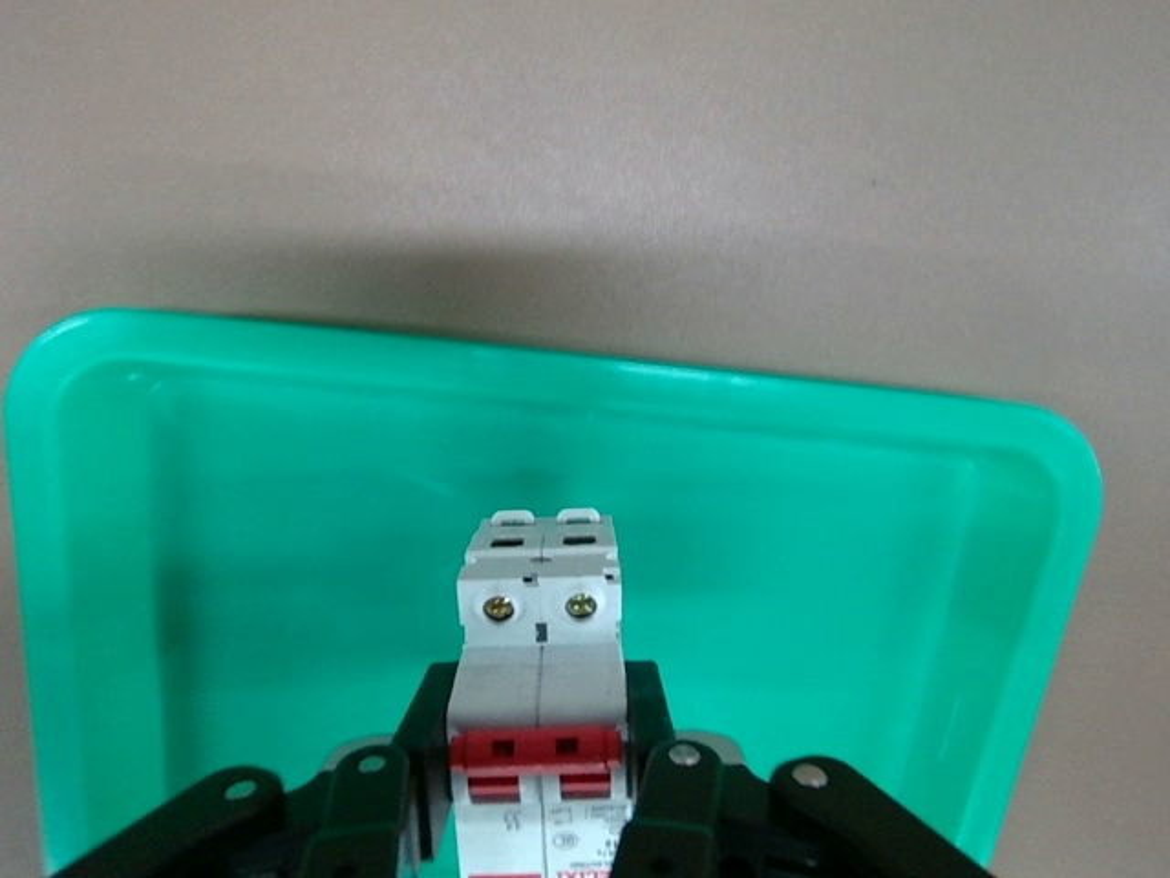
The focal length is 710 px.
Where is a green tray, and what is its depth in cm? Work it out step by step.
Pixel: (249, 498)
Edge pixels: (20, 590), (1078, 583)
Span in pixels = sqrt((1078 - 20)^2 + (590 - 583)^2) = 1058 px
True span: about 33.1 cm
Distance from the camera = focal length * true span / span in pixels = 710 * 33.1 / 1058 = 22.2 cm
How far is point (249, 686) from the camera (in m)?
0.255
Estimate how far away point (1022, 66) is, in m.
0.215
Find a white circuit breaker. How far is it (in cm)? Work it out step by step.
Pixel: (542, 809)
Edge pixels: (450, 699), (626, 690)
Span in pixels = sqrt((626 - 450)^2 + (699 - 690)^2) = 176 px
True span: about 3.5 cm
Distance from the camera = focal length * true span / span in pixels = 710 * 3.5 / 176 = 14.1 cm
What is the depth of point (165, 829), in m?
0.098
